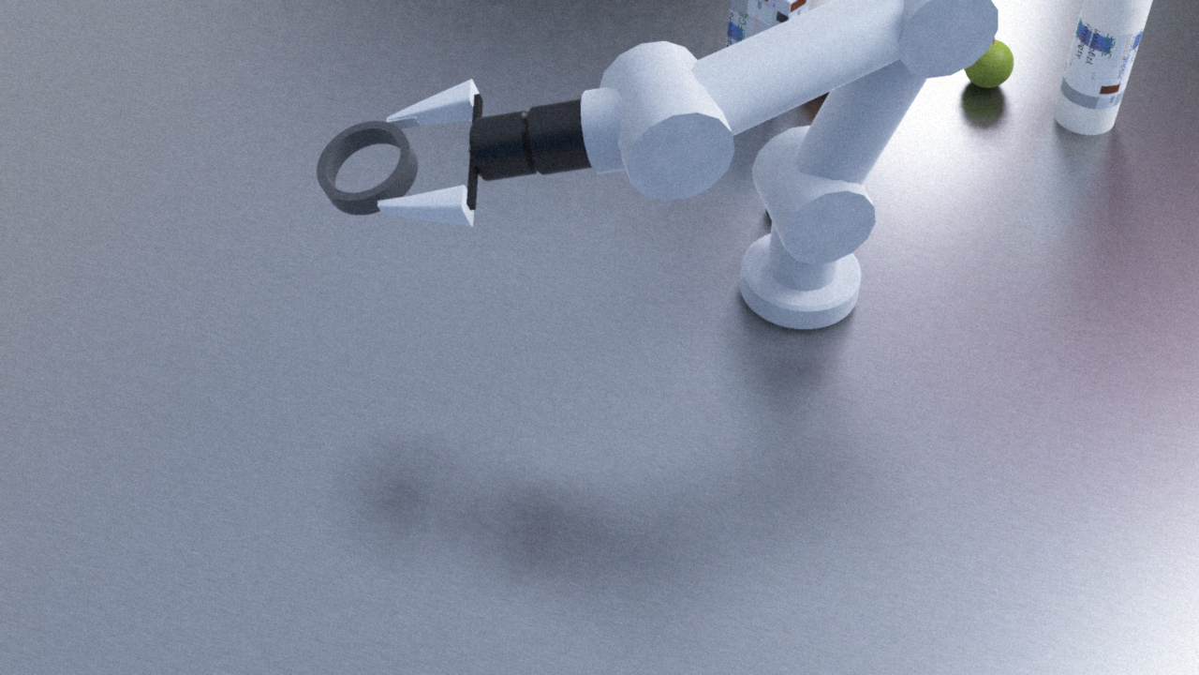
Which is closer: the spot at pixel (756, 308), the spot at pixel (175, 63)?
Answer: The spot at pixel (756, 308)
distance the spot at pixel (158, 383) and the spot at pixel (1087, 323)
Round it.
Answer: 3 ft
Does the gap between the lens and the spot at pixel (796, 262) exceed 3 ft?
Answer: Yes
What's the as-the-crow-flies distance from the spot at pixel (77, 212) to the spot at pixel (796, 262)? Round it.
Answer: 3 ft
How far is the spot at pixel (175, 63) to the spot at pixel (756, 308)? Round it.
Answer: 3 ft
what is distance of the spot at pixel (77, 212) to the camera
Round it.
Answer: 6 ft
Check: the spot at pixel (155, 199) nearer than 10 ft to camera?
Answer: Yes
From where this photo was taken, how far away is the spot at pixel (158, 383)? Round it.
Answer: 6 ft
